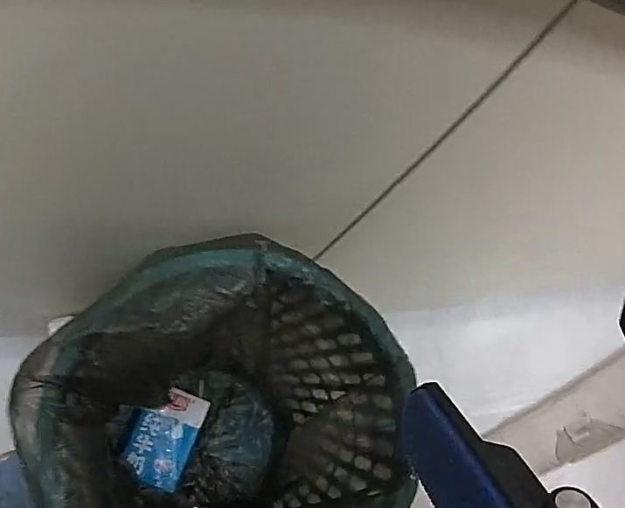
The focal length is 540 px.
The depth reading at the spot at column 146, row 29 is 7.3 inches.
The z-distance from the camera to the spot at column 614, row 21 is 8.7 inches.
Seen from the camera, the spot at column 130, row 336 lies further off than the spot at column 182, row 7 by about 7.5 inches.
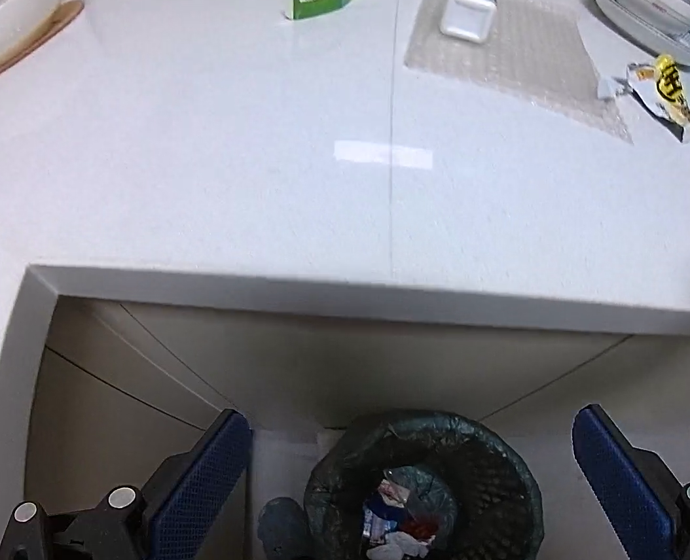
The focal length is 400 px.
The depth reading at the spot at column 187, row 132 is 8.7 inches.
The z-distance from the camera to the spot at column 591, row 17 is 15.0 inches.
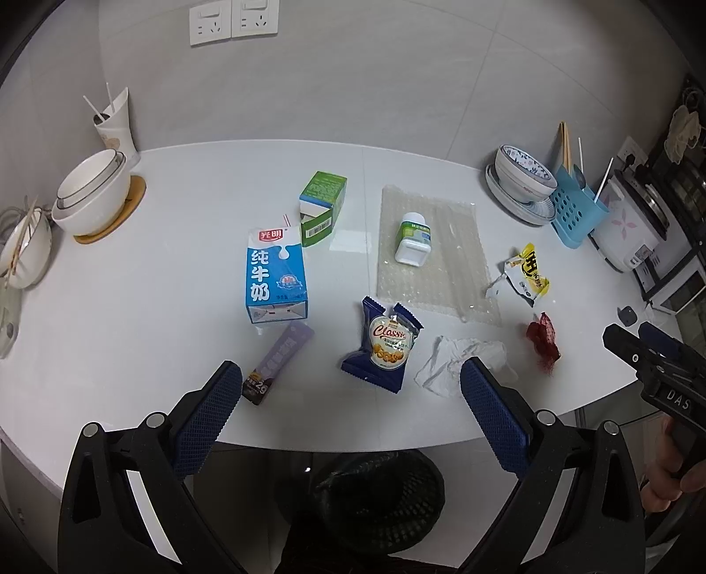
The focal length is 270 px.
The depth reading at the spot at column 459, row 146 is 20.0 inches.
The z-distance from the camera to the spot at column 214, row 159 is 17.6 inches.
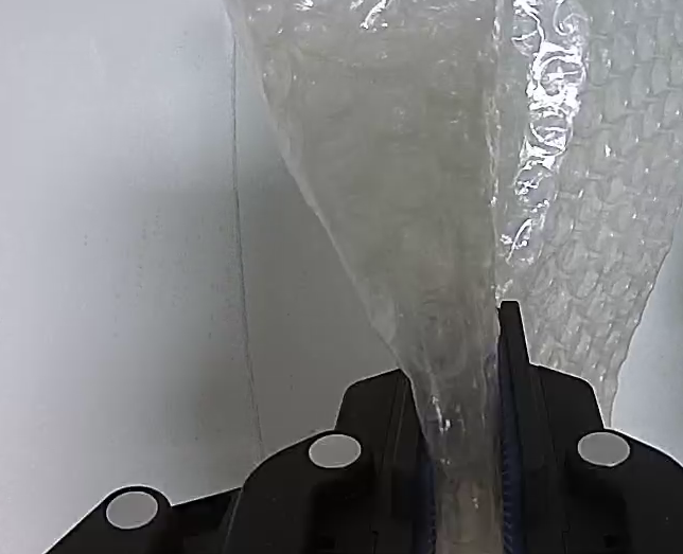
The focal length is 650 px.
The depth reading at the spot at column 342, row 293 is 10.4 inches.
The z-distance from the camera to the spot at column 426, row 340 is 4.8 inches.
